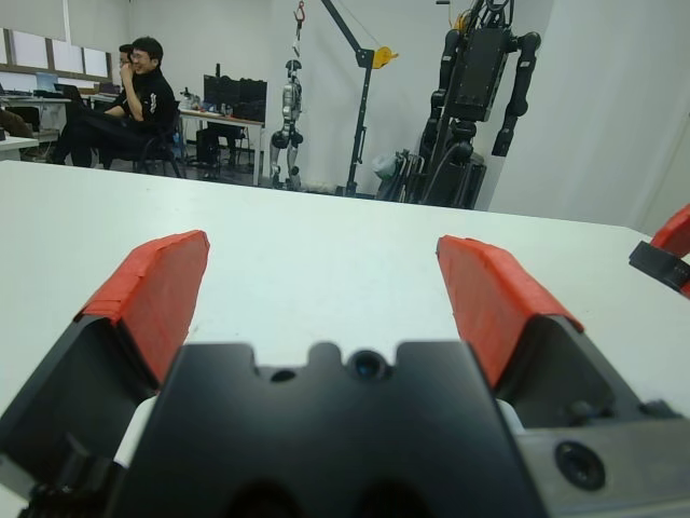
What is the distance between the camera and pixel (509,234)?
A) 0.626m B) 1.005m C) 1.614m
A
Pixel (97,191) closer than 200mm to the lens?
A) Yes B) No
B
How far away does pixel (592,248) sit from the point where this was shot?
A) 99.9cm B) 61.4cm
B
